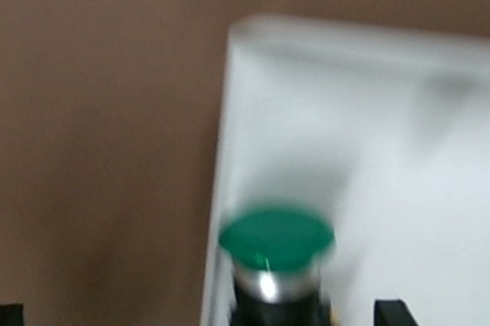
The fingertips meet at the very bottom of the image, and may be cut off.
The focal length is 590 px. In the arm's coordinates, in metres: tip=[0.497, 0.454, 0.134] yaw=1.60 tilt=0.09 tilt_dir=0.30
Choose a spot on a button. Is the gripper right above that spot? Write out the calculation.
Button: at (277, 323)
Where the gripper would land: (208, 164)
Gap right in the picture ≈ 0.028 m
Gap up in the picture ≈ -0.053 m
Picture right, in the arm's axes = (cos(yaw), sin(yaw)) = (cos(1.60), sin(1.60)) = (-0.029, 1.000)
Picture up, in the arm's axes = (-sin(yaw), cos(yaw)) = (-1.000, -0.029)
Move = gap right * picture right + gap up * picture up = 0.028 * (-0.029, 1.000) + (-0.053) * (-1.000, -0.029) = (0.052, 0.030) m
New position = tip + move = (0.497, 0.454) + (0.052, 0.030) = (0.549, 0.484) m
Distance to move = sqrt(0.052^2 + 0.030^2) = 0.060 m
Lined up (within 0.02 m)? 0.060 >= 0.02, so no
